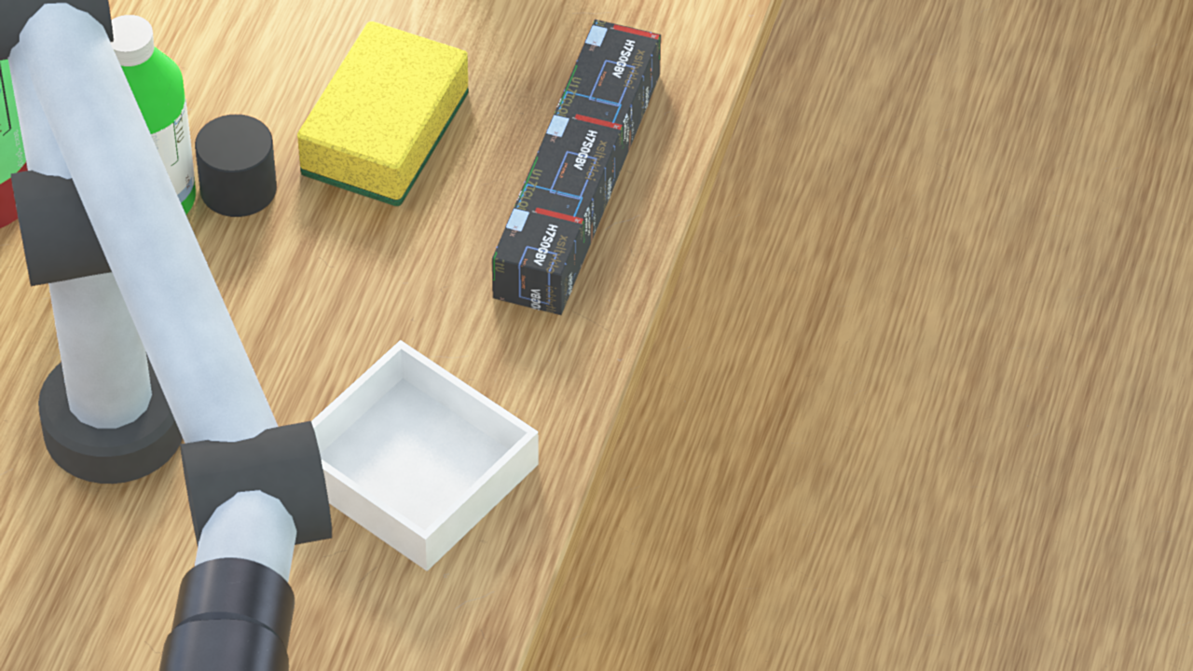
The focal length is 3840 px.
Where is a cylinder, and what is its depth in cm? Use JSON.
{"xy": [236, 165], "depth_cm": 238.8}
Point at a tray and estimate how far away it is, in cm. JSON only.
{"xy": [419, 454], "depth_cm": 230.1}
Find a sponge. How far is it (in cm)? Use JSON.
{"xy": [383, 114], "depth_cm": 242.3}
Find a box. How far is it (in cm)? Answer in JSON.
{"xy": [576, 168], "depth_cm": 239.4}
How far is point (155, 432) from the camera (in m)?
2.27
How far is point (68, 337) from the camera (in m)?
2.21
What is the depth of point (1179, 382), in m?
3.23
